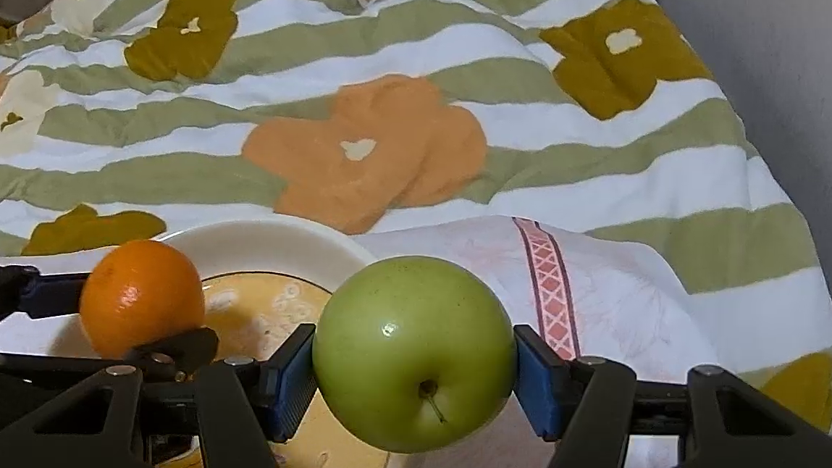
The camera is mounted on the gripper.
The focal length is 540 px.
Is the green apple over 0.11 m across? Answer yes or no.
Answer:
no
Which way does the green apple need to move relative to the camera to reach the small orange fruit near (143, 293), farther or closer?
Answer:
farther
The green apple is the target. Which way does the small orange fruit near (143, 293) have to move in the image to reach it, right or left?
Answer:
right
